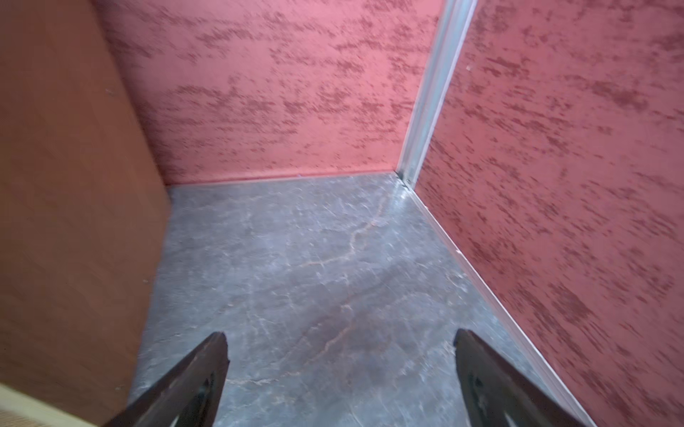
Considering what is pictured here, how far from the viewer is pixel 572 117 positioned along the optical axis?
0.856ft

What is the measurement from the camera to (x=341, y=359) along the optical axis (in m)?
0.241

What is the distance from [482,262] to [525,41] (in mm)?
291

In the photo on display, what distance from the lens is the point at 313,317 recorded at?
0.269 metres

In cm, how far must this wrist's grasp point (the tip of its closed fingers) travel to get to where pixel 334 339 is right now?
17.7

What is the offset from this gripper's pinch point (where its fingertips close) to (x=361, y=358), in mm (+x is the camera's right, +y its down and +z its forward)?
(24, 90, 148)

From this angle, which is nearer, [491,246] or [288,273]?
[288,273]

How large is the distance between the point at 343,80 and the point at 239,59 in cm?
16.1

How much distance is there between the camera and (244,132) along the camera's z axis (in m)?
0.407

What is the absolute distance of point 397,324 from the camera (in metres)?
0.272

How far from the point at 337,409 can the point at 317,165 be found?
37.0 cm

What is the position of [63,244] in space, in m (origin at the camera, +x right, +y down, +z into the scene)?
(-0.183, 0.022, 0.159)

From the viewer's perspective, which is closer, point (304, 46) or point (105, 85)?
point (105, 85)

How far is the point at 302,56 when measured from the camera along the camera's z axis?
36.3 centimetres

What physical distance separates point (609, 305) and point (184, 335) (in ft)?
1.417

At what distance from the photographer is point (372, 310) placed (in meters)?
0.282

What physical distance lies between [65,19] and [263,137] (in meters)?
0.249

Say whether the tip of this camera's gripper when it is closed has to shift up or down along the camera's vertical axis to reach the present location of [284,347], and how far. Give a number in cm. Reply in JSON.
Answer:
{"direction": "down", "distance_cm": 7.9}

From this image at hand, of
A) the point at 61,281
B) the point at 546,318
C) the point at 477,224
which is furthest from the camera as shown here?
the point at 477,224

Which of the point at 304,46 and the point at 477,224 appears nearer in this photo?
the point at 304,46

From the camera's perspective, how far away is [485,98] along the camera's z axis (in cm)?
35.9

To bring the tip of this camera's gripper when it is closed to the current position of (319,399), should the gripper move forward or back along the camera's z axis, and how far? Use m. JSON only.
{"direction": "forward", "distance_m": 0.120}

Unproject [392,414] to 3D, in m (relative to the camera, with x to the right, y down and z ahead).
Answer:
(0.049, 0.169, 0.213)

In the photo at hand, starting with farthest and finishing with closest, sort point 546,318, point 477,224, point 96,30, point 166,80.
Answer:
point 477,224 → point 166,80 → point 546,318 → point 96,30

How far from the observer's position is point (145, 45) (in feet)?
1.012

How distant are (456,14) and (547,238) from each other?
0.334 metres

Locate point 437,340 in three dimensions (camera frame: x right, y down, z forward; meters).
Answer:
(0.109, 0.134, 0.263)
